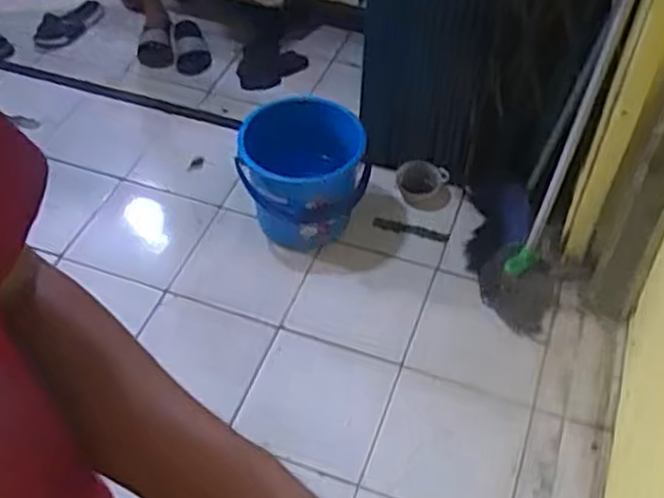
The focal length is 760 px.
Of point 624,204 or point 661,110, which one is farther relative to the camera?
point 624,204

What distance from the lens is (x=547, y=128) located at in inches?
73.79

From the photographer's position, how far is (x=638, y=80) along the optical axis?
154.6cm

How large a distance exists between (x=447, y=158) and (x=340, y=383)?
2.550 feet

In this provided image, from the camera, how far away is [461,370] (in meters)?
1.659

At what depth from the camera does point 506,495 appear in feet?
4.791

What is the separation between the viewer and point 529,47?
68.31 inches

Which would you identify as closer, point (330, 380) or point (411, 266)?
point (330, 380)

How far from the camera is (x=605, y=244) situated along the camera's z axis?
5.694 feet

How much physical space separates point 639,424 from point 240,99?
1.371 meters

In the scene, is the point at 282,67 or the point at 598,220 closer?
the point at 598,220

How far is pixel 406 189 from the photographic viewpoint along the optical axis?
6.389 ft

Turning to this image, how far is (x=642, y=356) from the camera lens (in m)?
1.618

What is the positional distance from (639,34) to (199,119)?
116.2cm

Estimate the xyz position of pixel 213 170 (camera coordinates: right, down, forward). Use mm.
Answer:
(-310, -206, 1980)

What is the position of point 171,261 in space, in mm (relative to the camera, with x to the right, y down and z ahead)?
(-404, 32, 1902)

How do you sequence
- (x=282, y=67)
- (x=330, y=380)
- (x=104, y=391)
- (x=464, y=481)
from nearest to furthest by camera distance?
(x=104, y=391), (x=464, y=481), (x=330, y=380), (x=282, y=67)

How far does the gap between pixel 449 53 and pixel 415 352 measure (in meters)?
0.731

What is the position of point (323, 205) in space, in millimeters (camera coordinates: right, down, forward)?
(-19, -101, 1747)

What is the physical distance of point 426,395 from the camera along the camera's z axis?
1.614m

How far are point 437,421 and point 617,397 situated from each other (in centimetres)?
37.8

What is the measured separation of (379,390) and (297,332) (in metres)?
0.228

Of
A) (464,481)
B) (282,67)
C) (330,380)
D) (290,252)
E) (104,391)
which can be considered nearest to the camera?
(104,391)
